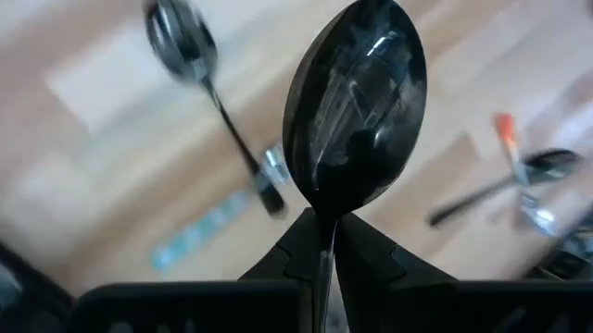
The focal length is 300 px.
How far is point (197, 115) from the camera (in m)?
0.26
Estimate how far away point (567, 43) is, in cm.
35.6
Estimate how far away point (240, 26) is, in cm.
25.1
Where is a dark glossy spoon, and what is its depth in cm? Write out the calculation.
Location: (357, 93)
Endpoints: (284, 131), (390, 184)
Size in the image = √((390 − 284)² + (184 − 131)²) = 119 px
Real size ≈ 3.8 cm
Distance = focal length × real size ÷ size in the image = 300 × 3.8 ÷ 119 = 9.6 cm
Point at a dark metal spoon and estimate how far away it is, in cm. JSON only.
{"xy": [180, 36], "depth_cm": 21.8}
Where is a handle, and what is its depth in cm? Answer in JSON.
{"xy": [271, 197], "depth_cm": 28.7}
